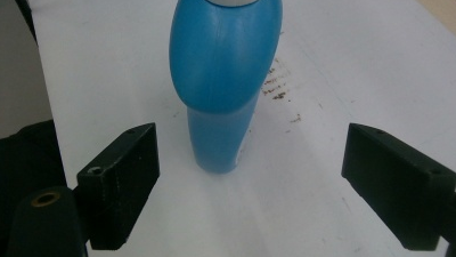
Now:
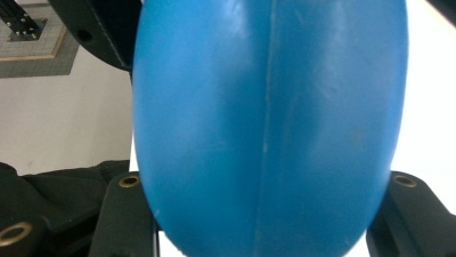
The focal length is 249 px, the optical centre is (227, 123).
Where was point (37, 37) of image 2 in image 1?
out of view
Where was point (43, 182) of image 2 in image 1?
out of view
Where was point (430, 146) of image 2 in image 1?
[341, 14]
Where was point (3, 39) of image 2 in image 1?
out of view
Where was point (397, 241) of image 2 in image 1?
out of view
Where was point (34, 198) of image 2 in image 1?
out of view
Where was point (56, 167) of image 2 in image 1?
out of view
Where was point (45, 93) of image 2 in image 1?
out of view
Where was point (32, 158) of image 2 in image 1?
out of view
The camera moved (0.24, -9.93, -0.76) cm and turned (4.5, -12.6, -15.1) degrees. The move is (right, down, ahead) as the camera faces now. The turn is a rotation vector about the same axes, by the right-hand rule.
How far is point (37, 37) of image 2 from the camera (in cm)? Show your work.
In image 1: out of view, so can't triangulate
Depth: about 150.9 cm
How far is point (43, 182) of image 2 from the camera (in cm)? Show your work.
In image 1: out of view, so can't triangulate
Depth: about 40.3 cm
